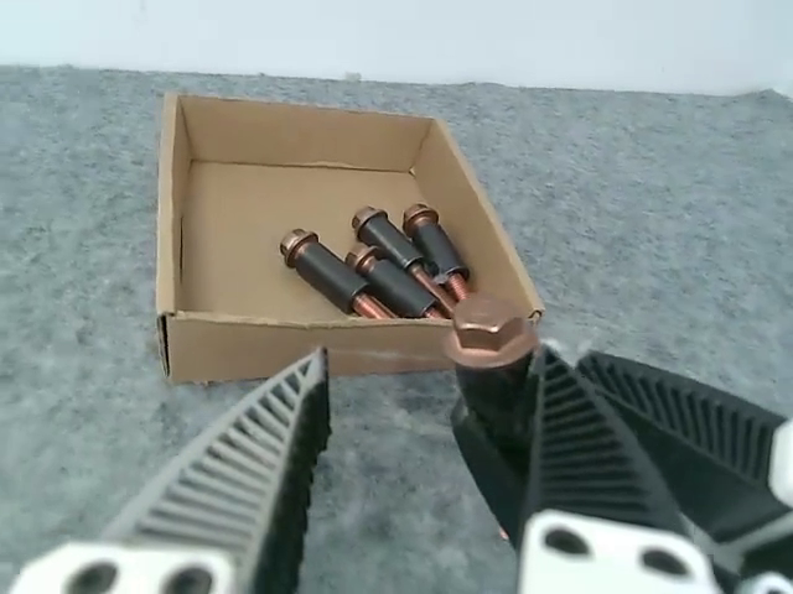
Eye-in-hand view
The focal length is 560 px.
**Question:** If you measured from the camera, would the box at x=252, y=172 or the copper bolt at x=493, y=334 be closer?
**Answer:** The nearer one is the copper bolt.

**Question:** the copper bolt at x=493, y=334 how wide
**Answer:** About 18 mm, judging by the image.

